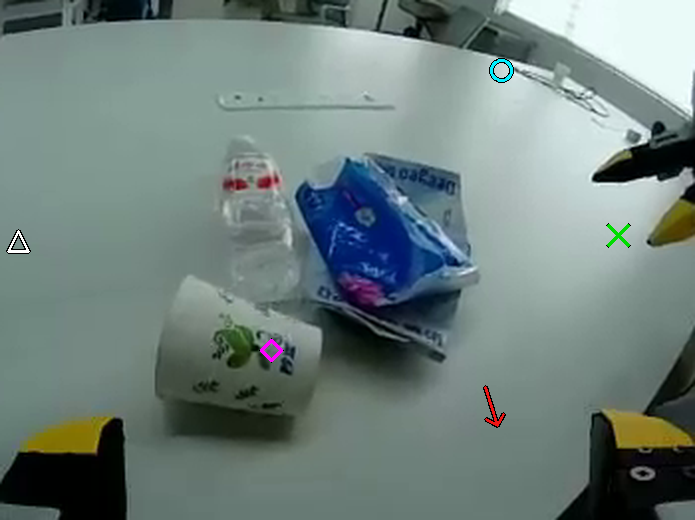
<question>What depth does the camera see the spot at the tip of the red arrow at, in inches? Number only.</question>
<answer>10.4</answer>
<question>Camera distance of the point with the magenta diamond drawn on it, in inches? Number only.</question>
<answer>8.2</answer>
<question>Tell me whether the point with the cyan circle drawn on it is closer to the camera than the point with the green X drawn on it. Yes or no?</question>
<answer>No.</answer>
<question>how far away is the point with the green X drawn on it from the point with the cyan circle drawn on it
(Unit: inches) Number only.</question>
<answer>38.3</answer>
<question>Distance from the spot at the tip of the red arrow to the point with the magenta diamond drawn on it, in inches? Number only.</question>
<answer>6.7</answer>
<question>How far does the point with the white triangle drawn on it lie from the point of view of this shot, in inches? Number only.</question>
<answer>10.7</answer>
